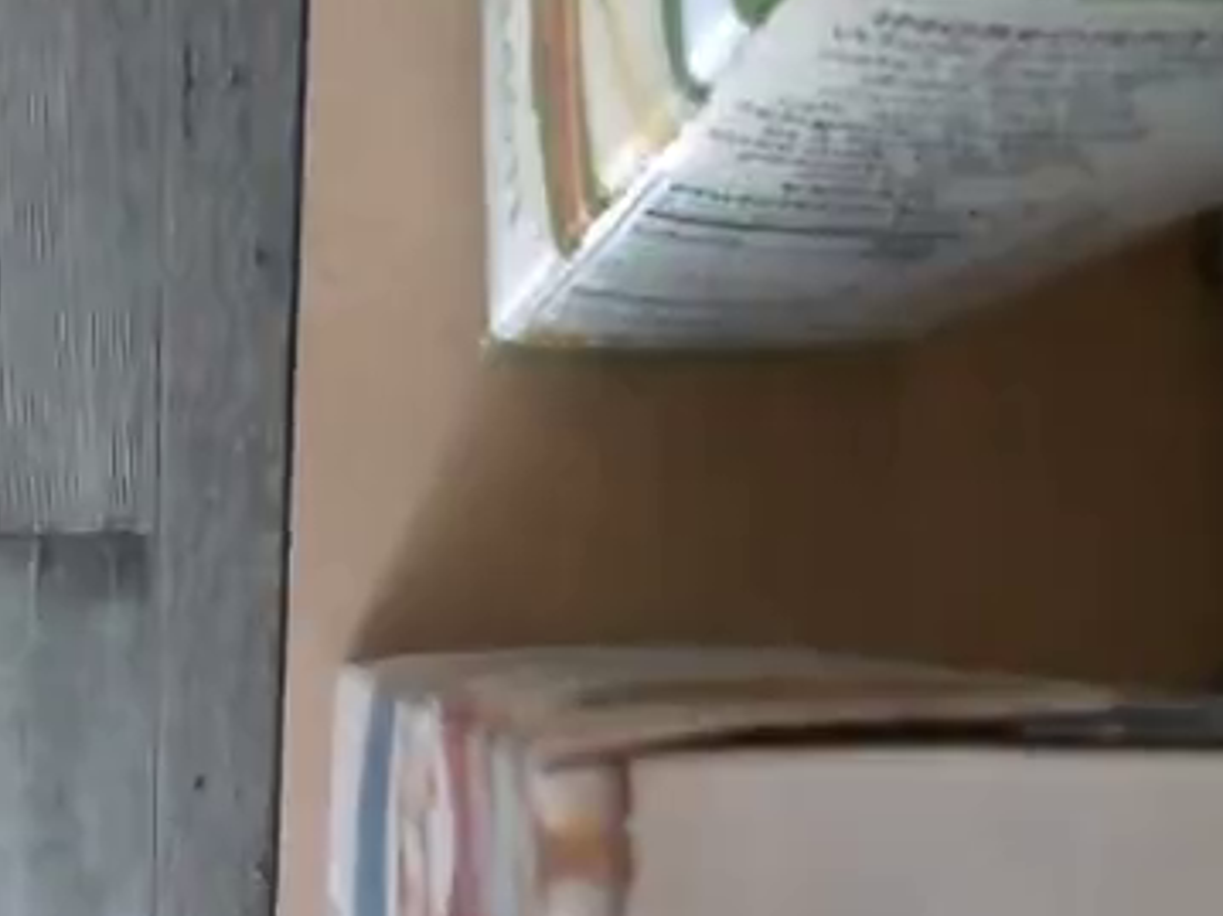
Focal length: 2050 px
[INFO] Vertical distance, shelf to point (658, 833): 201mm
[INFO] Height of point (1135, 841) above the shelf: 200mm
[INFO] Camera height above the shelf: 310mm
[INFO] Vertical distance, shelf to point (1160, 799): 200mm
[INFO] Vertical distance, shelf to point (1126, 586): 0mm
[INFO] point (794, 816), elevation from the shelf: 201mm
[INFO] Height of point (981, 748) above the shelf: 199mm
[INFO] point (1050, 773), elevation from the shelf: 200mm
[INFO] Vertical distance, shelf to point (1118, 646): 0mm
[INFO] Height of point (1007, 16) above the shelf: 177mm
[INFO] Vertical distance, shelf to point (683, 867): 201mm
